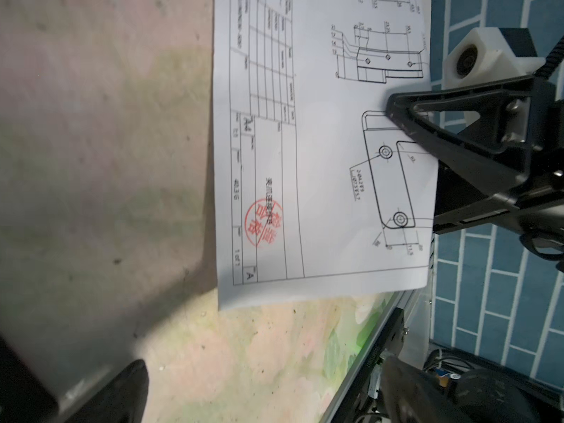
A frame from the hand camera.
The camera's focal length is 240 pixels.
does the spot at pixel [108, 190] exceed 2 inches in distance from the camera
Yes.

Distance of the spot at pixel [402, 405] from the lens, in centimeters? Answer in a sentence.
Seen from the camera, the spot at pixel [402, 405] lies at a depth of 7.8 centimeters.

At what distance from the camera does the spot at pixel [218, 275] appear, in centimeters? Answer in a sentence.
From the lens, the spot at pixel [218, 275] is about 11.4 centimeters away.

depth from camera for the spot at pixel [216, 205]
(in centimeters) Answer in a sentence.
In camera coordinates, the spot at pixel [216, 205] has a depth of 11.2 centimeters.

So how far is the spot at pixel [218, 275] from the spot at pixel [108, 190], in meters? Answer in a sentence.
The distance from the spot at pixel [218, 275] to the spot at pixel [108, 190] is 0.059 meters.

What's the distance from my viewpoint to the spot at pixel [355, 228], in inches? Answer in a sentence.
Measured from the camera, the spot at pixel [355, 228] is 5.7 inches away.

